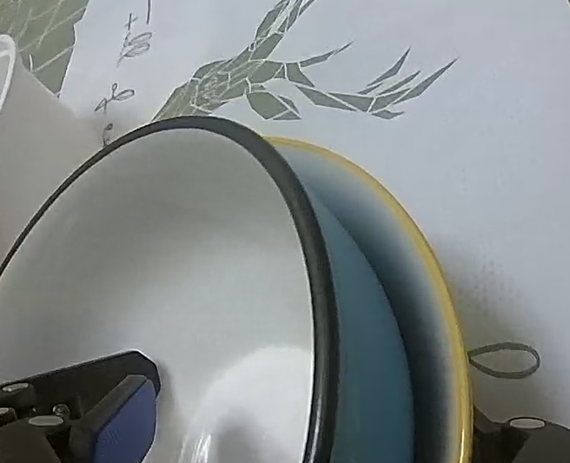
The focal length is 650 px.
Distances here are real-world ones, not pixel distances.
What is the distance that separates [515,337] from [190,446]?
0.09 metres

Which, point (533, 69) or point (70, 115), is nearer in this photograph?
point (533, 69)

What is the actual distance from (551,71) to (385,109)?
60mm

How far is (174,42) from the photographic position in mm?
343

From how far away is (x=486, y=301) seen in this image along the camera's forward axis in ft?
0.55

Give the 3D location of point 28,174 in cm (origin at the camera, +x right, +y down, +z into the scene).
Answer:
(-10.4, -2.3, 24.7)

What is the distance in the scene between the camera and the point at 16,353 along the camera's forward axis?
0.545 feet

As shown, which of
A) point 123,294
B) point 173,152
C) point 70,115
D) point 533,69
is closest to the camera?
point 173,152

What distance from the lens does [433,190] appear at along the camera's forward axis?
19.4cm

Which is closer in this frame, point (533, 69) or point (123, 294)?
point (123, 294)

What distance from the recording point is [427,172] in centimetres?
19.9

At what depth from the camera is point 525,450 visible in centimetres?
8.4

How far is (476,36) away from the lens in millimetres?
211

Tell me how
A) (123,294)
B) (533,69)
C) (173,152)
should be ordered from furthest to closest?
1. (533,69)
2. (123,294)
3. (173,152)

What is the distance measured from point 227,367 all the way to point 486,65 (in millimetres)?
128

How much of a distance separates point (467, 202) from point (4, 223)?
6.84 inches

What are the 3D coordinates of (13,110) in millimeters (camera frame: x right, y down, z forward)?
(-111, -50, 247)

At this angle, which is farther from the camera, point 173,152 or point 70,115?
point 70,115

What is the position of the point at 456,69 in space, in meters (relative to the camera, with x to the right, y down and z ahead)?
(0.058, -0.055, 0.210)

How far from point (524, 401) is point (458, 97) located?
0.336 feet

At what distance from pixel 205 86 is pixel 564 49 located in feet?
0.56

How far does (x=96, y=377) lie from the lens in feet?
0.51

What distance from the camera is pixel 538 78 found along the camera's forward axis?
0.617 feet
